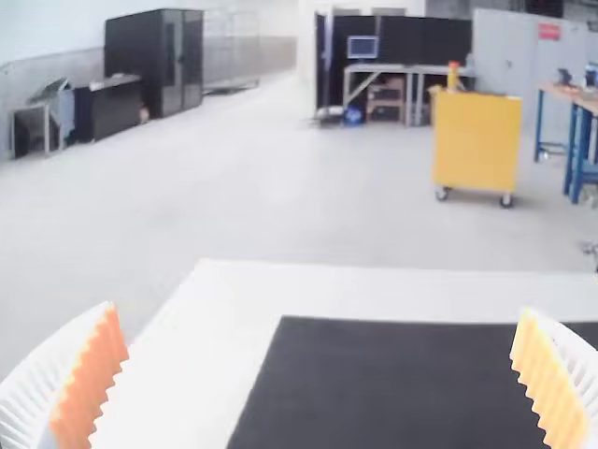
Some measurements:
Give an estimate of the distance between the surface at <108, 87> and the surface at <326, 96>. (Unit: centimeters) 311 cm
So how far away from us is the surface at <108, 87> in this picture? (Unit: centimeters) 596 cm
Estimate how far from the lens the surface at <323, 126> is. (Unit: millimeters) 6769 mm
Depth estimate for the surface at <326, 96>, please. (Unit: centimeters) 721 cm
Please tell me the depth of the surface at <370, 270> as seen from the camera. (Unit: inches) 44 in
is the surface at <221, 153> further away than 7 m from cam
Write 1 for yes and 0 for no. 0
